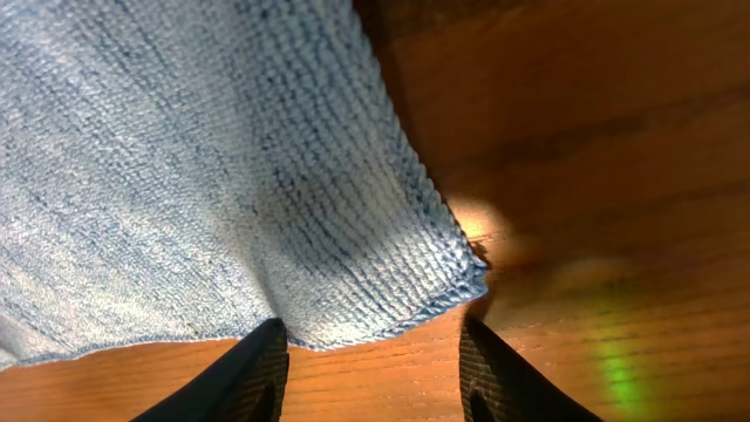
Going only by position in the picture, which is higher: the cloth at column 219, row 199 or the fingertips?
The cloth at column 219, row 199 is higher in the picture.
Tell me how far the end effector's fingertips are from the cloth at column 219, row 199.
Close to 2.0 inches.
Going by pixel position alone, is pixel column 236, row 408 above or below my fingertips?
In the photo, pixel column 236, row 408 is below the fingertips.
